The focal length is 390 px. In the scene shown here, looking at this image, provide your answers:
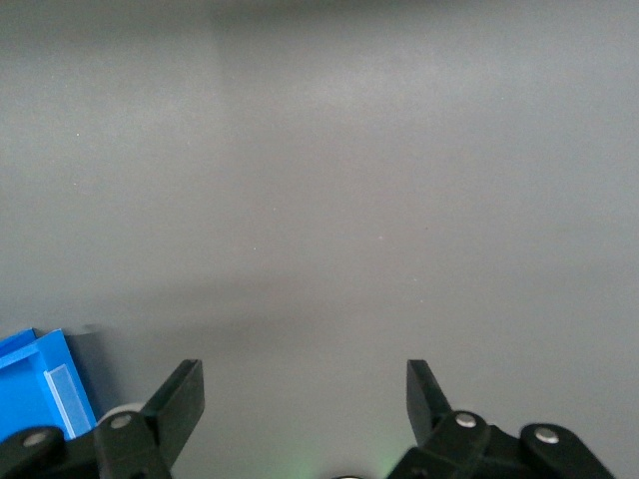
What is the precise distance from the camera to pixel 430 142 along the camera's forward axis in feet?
1.818

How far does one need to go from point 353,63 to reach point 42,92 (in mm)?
431

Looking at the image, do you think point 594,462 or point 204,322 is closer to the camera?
point 594,462

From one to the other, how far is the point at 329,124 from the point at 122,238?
349 millimetres

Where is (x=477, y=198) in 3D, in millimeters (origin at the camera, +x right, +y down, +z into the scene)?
(231, -64, 573)

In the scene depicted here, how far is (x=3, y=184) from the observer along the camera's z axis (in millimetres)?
552

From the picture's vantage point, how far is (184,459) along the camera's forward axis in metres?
0.656

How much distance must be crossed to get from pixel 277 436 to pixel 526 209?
0.545 metres

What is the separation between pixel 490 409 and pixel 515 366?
0.284ft

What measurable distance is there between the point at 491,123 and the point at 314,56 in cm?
26.9

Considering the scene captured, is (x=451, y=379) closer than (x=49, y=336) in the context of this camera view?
No

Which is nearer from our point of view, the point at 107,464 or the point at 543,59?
the point at 107,464

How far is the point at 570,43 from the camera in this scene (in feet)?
1.743

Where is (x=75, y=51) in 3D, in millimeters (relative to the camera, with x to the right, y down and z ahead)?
(-333, -256, 517)

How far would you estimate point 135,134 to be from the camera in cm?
54.1

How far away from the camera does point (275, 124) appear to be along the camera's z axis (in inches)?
21.40

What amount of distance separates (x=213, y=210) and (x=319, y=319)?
234 mm

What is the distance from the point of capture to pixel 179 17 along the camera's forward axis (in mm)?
511

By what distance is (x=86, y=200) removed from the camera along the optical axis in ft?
1.834

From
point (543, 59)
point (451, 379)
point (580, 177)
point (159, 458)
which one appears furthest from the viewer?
point (451, 379)

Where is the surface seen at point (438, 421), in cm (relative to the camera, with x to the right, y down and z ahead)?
(3.4, 5.3, 11.2)

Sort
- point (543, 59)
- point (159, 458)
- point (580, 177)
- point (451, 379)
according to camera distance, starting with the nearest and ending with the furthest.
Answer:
point (159, 458)
point (543, 59)
point (580, 177)
point (451, 379)

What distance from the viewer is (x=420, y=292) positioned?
0.602 meters
